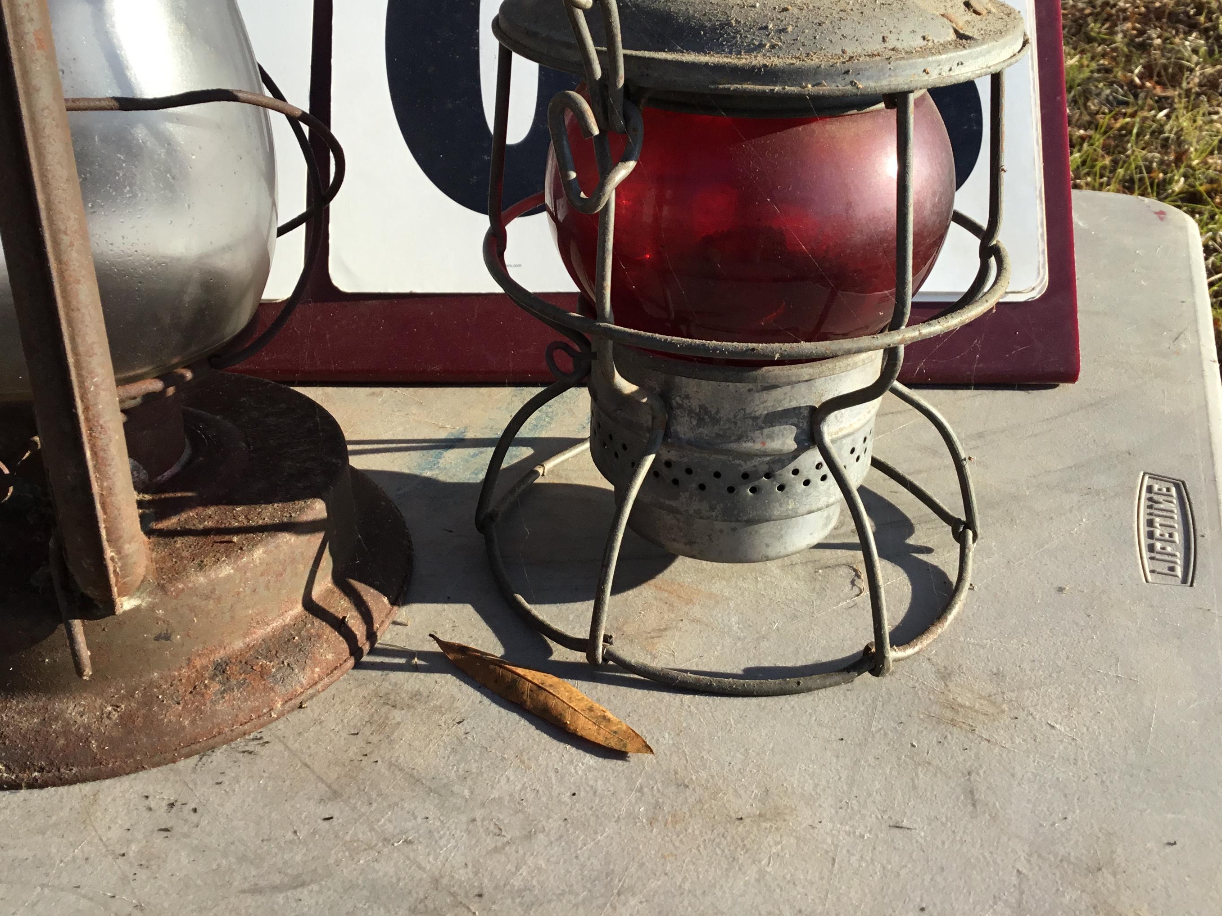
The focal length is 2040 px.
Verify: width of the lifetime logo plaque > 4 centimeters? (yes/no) No
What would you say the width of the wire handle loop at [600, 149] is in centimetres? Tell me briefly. The wire handle loop at [600, 149] is approximately 2.0 centimeters in width.
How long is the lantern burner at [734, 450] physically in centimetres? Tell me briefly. The estimate for the length of the lantern burner at [734, 450] is 7.2 centimeters.
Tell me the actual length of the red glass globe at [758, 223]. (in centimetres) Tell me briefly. The longest side of the red glass globe at [758, 223] is approximately 9.3 centimeters.
